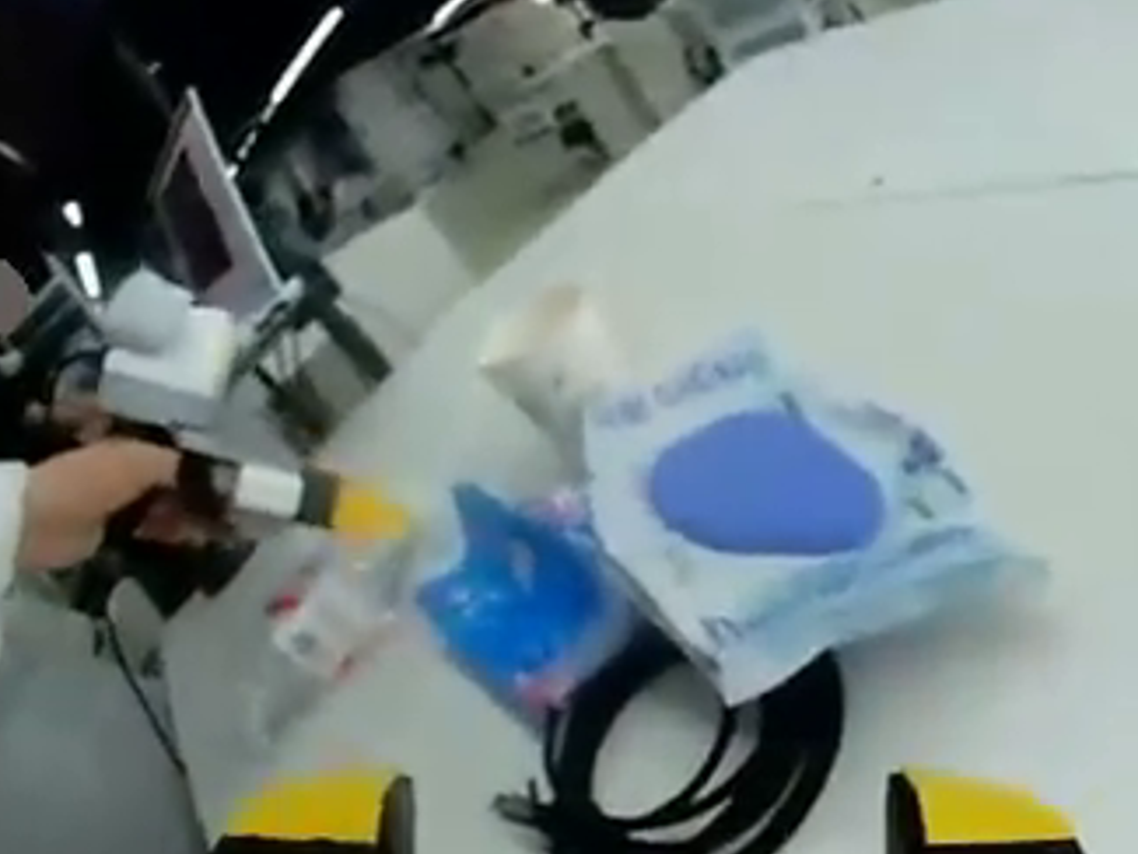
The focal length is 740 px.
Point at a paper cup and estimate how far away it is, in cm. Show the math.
Location: (547, 355)
Opposite edges: (518, 408), (602, 319)
Span in the image = √((602 − 518)² + (408 − 319)²) = 122 px
Actual span ≈ 6.3 cm
Distance from the camera = focal length × actual span ÷ span in the image = 740 × 6.3 ÷ 122 = 38.2 cm
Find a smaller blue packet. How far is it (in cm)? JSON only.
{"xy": [533, 610], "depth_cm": 30.2}
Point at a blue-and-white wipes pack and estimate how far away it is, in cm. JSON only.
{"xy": [782, 519], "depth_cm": 24.0}
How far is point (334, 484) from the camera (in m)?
0.362
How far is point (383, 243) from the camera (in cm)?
214.6
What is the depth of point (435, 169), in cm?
468.9
